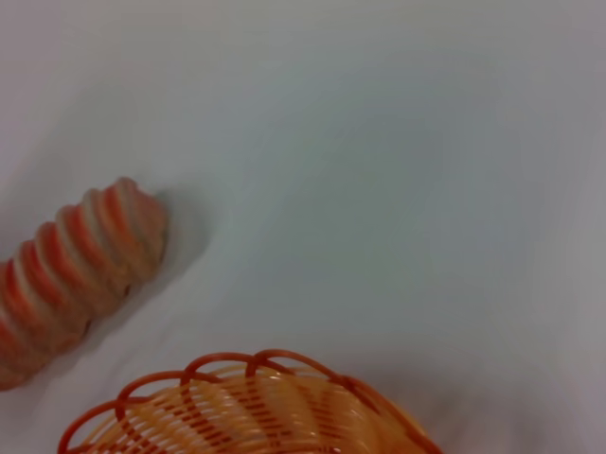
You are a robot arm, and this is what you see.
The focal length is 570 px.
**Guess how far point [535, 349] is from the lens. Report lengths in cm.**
About 22.3 cm

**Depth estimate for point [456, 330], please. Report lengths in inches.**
About 9.4 in

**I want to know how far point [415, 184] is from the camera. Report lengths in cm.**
About 27.7 cm

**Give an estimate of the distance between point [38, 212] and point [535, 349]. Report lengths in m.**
About 0.312 m

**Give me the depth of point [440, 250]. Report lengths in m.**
About 0.257 m

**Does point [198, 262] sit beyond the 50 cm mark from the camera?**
Nope

